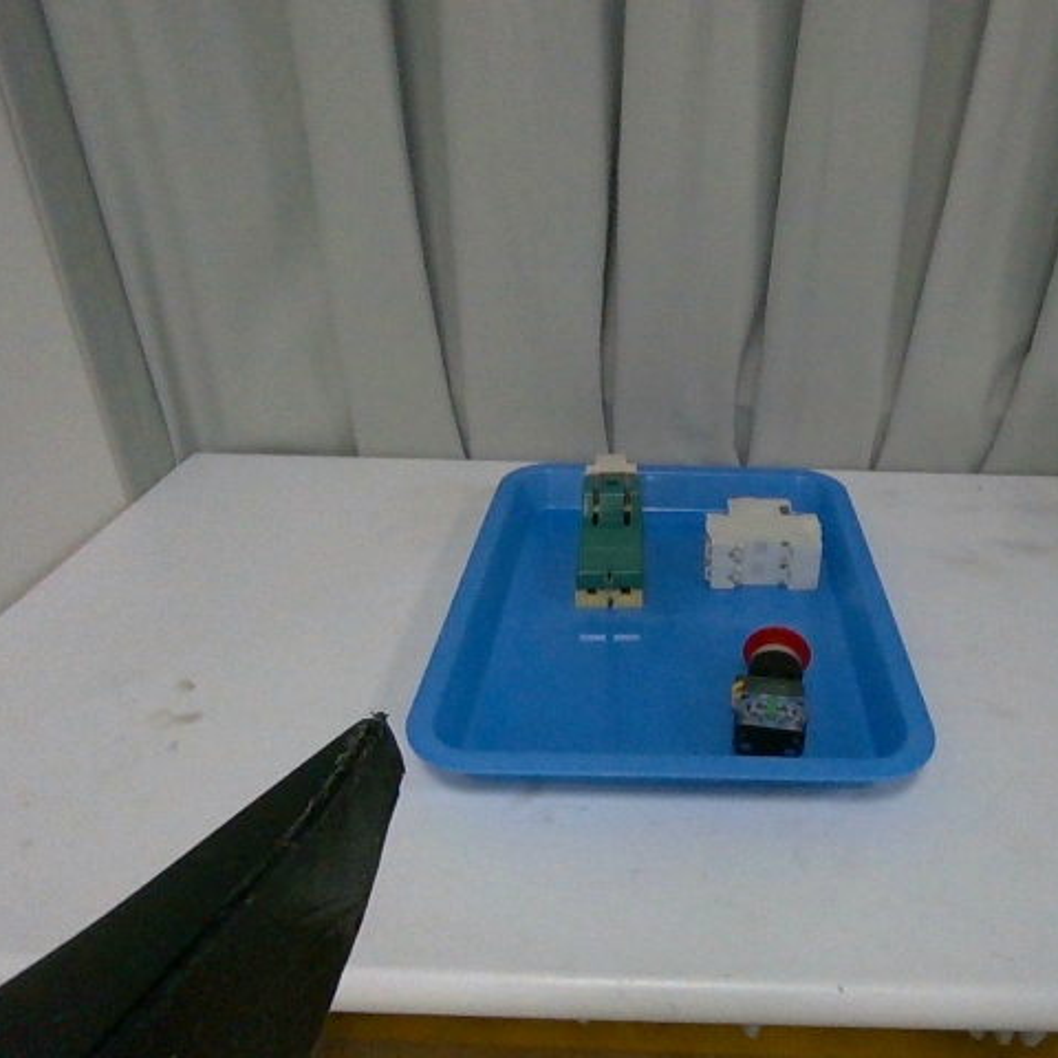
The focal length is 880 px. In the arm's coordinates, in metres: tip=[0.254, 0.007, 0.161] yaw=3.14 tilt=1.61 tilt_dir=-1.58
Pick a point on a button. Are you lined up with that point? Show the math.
Button: at (770, 691)
Where the gripper would land, going straight down: below the image
Error right in the image: about 0.057 m
Error up in the image: about 0.291 m
Image right, in the arm's axes = (cos(yaw), sin(yaw)) = (cos(3.14), sin(3.14)) = (-1.000, 0.002)
Image up, in the arm's axes = (-sin(yaw), cos(yaw)) = (-0.002, -1.000)
Move = error right * image right + error up * image up = 0.057 * (-1.000, 0.002) + 0.291 * (-0.002, -1.000) = (-0.058, -0.291) m
Target = tip + move = (0.254, 0.007) + (-0.058, -0.291) = (0.196, -0.284) m
Distance to move = sqrt((-0.058)^2 + (-0.291)^2) = 0.297 m
Lined up (within 0.02 m)? 0.297 >= 0.02, so no
